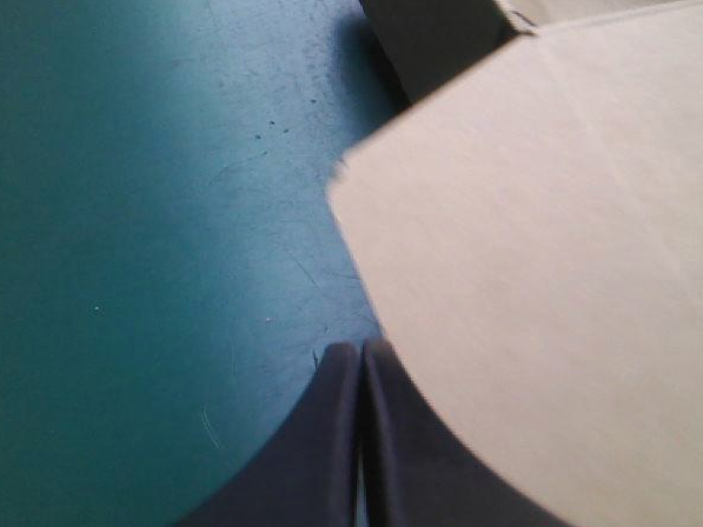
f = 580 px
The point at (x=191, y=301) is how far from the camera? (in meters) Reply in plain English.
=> Seen from the camera, the point at (x=191, y=301) lies at a depth of 0.28 m.
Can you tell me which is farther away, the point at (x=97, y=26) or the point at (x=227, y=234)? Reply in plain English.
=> Of the point at (x=97, y=26) and the point at (x=227, y=234), the camera is farther from the point at (x=97, y=26).
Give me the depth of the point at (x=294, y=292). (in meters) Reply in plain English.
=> As far as I can tell, the point at (x=294, y=292) is 0.29 m from the camera.
